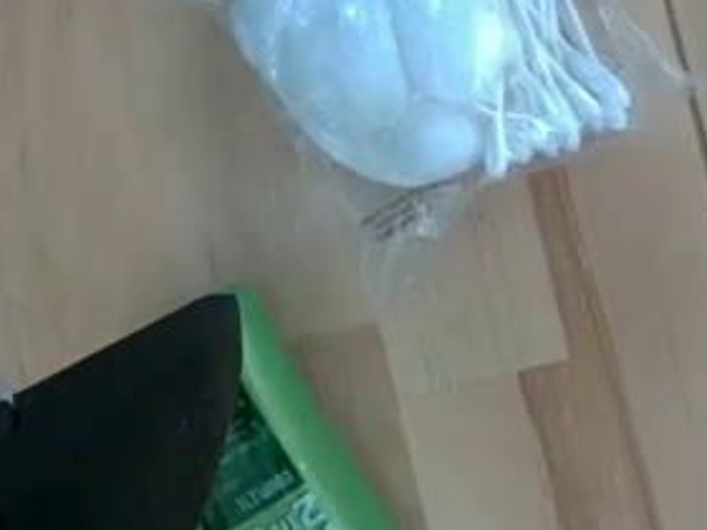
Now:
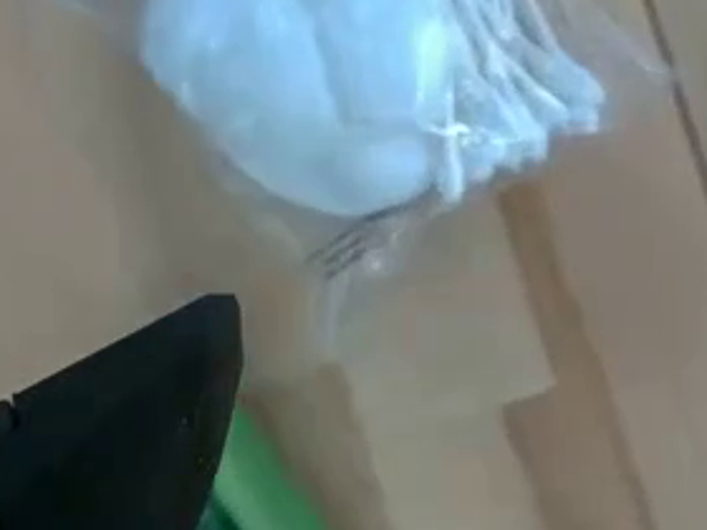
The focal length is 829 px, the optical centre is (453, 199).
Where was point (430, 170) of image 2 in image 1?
[479, 147]
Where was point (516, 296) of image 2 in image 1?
[540, 272]
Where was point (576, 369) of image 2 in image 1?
[589, 342]
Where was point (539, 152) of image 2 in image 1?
[573, 142]
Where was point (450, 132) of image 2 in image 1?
[500, 115]
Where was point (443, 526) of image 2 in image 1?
[459, 476]
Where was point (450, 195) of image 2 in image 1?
[495, 171]
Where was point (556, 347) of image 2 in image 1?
[572, 320]
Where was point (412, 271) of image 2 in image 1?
[449, 243]
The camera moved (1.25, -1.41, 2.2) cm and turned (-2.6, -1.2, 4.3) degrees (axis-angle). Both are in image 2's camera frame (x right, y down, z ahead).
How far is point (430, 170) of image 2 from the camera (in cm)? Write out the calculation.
Same point in image 1: (479, 147)
Lens distortion: small
With the camera's turn undone = (479, 147) rotated by (2.6, 1.2, -4.3) degrees = (491, 107)
Shift in y = 107 - 170 = -63 px
Pixels from centre = 107 - 199 = -92 px
Depth = (focal length * move down - pixels from centre * move ahead) / shift = (829 * (-1.41) - (-92) * 2.2) / (-63) = (-1168.89 - (-202.4)) / (-63) = -966.49 / (-63) = 15.3 cm
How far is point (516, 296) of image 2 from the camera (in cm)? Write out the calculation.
Same point in image 1: (540, 272)
Lens distortion: small
With the camera's turn undone = (540, 272) rotated by (2.6, 1.2, -4.3) degrees = (561, 227)
Shift in y = 227 - 296 = -69 px
Pixels from centre = 227 - 199 = 28 px
Depth = (focal length * move down - pixels from centre * move ahead) / shift = (829 * (-1.41) - 28 * 2.2) / (-69) = (-1168.89 - 61.6) / (-69) = -1230.49 / (-69) = 17.8 cm
